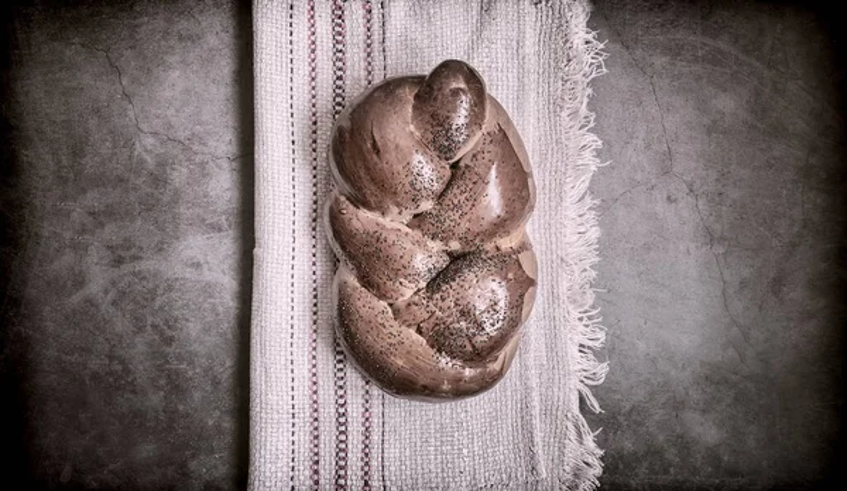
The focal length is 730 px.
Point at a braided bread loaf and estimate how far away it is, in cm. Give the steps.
Pixel: (429, 233)
Endpoints: (427, 78), (435, 397)
Apparent span = √((435 − 427)² + (397 − 78)²) = 319 px
True span ≈ 25.3 cm
Distance = focal length × true span / apparent span = 730 × 25.3 / 319 = 57.9 cm
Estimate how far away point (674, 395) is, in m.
0.736
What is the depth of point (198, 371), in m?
0.713
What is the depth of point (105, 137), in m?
0.713
